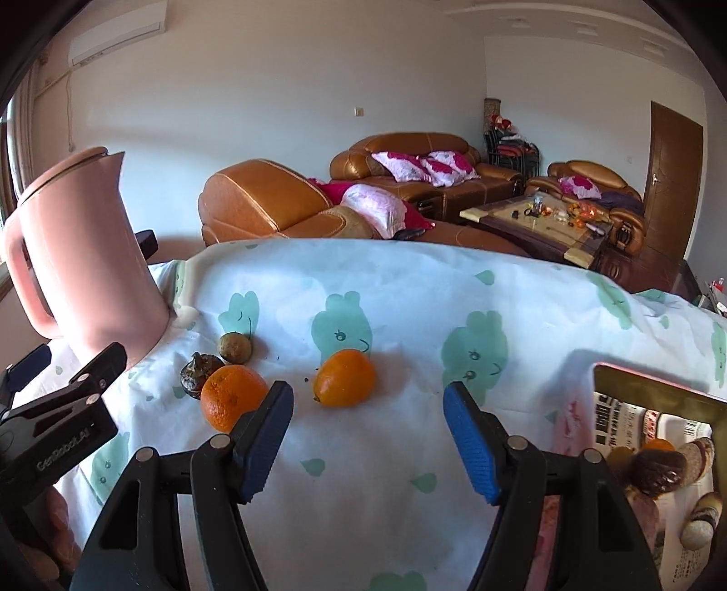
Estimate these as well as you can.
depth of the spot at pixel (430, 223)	1.405 meters.
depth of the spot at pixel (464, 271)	0.181 meters.
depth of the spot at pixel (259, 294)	0.216 meters.
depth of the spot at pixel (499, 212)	1.434 meters.
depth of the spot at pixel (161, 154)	1.331 meters.
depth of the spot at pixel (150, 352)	0.223 meters.
